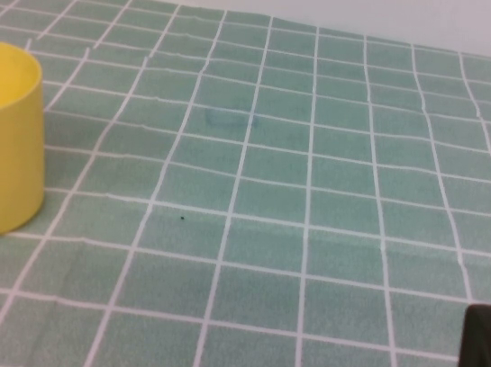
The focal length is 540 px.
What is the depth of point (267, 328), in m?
0.28
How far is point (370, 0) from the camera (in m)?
0.55
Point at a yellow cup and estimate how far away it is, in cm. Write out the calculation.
Position in the image: (18, 139)
Endpoints: (22, 49), (22, 225)
Apparent size = 225 − 49 = 176 px
Real size ≈ 9.5 cm
Depth = focal length × real size / apparent size = 540 × 9.5 / 176 = 29.1 cm
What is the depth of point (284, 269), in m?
0.31
